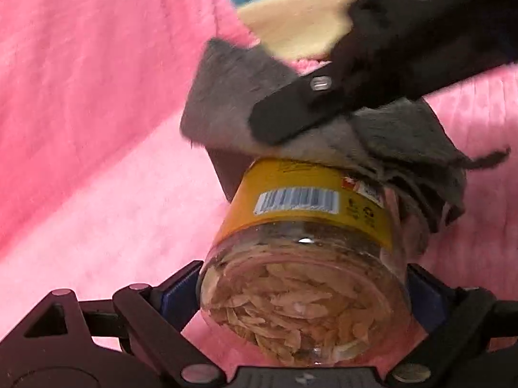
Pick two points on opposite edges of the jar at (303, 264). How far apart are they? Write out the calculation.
True size ≈ 6.8 cm
Opposite edges: (220, 228), (410, 310)
Size in pixels = √((410 − 220)² + (310 − 228)²) = 207 px
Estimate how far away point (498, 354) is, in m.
0.062
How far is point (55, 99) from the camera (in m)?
0.382
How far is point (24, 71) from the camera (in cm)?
33.5
